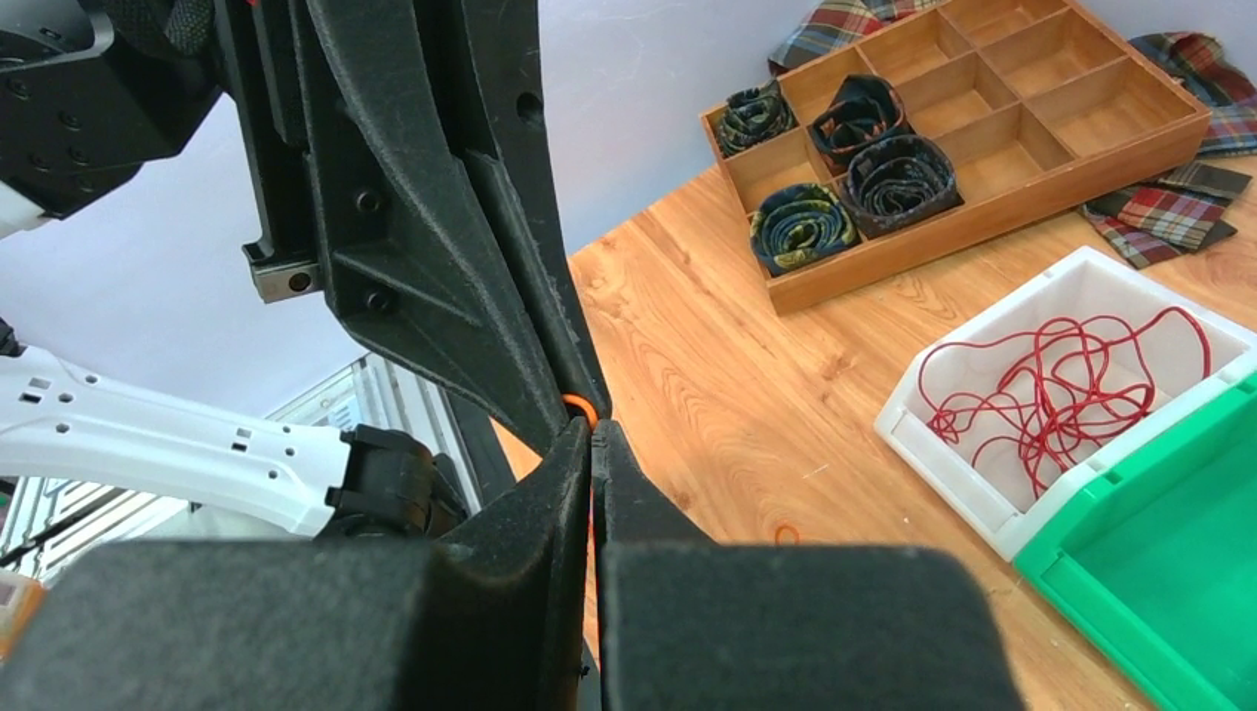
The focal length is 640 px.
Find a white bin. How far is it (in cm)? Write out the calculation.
Pixel: (1088, 288)
Edges: (930, 483), (1176, 293)
Apparent size = sqrt((1176 - 930)**2 + (483 - 293)**2) = 311 px
Physical size ~ 18.6 cm
Distance from the camera = focal length * physical size / apparent size = 640 * 18.6 / 311 = 38.3 cm
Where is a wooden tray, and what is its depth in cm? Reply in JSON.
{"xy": [1059, 119], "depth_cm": 55.5}
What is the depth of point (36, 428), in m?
0.341
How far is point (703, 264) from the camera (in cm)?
66.0
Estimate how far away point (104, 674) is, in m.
0.029
